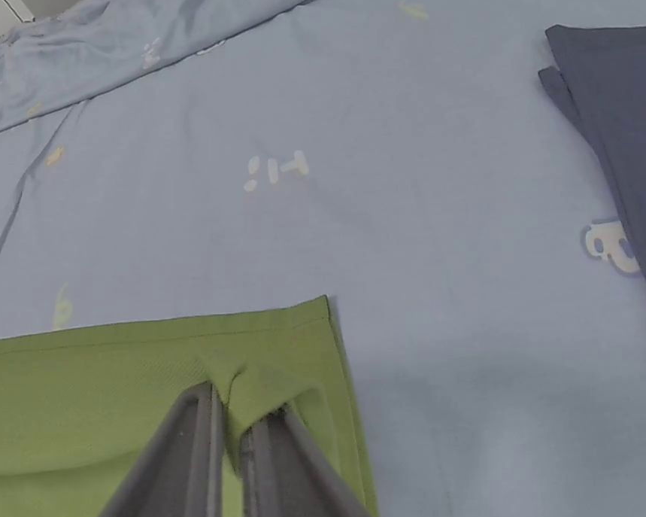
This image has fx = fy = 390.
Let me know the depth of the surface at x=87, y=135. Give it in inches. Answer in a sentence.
The distance between the camera and the surface at x=87, y=135 comes out to 15.2 inches.
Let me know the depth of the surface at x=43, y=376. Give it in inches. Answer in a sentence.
The distance between the camera and the surface at x=43, y=376 comes out to 8.3 inches.
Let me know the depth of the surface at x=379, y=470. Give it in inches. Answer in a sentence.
The distance between the camera and the surface at x=379, y=470 comes out to 7.0 inches.
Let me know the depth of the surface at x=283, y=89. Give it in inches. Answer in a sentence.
The distance between the camera and the surface at x=283, y=89 comes out to 13.0 inches.
